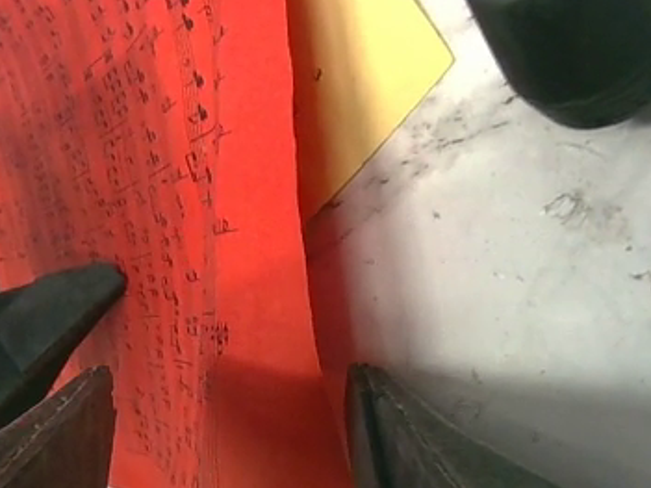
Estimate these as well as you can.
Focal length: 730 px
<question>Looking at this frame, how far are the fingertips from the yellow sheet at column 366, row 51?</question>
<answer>7.0 cm</answer>
